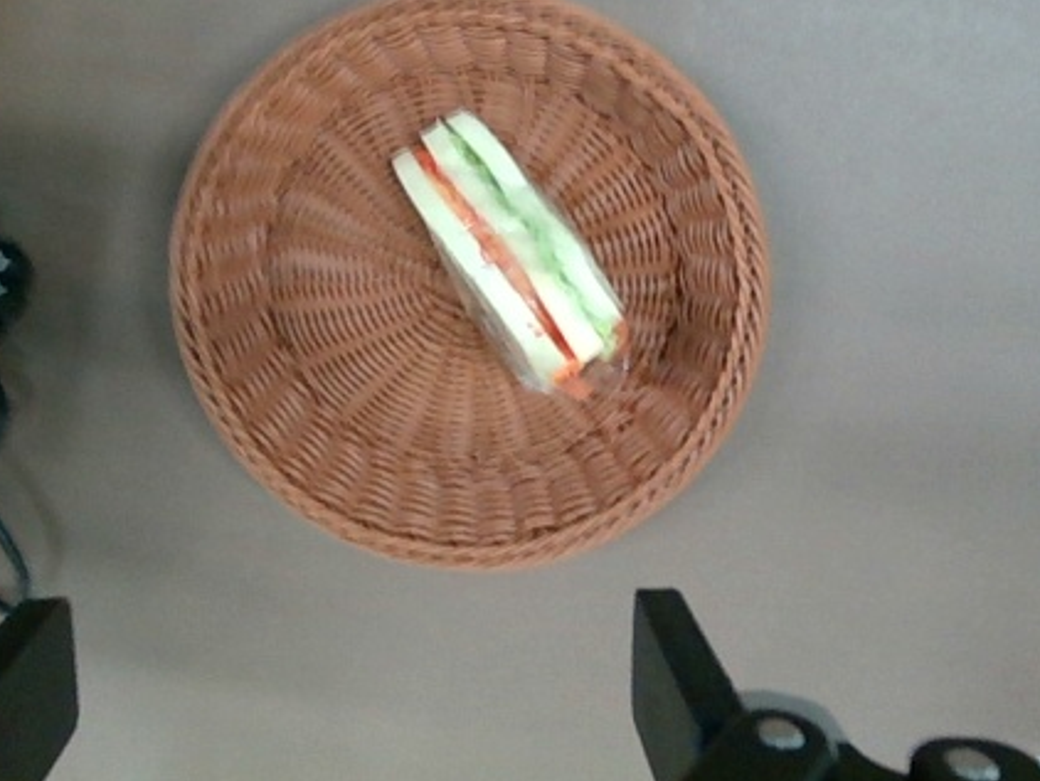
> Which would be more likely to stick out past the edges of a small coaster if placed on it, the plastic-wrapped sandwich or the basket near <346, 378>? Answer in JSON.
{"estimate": "the basket"}
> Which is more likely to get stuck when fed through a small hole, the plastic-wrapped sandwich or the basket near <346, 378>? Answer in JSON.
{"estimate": "the basket"}
